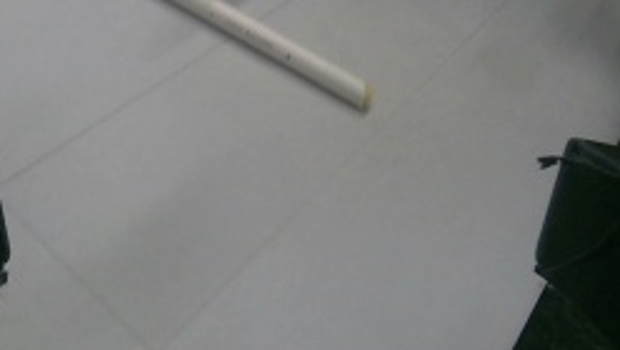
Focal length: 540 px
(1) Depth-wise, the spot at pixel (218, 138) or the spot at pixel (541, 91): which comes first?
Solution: The spot at pixel (218, 138)
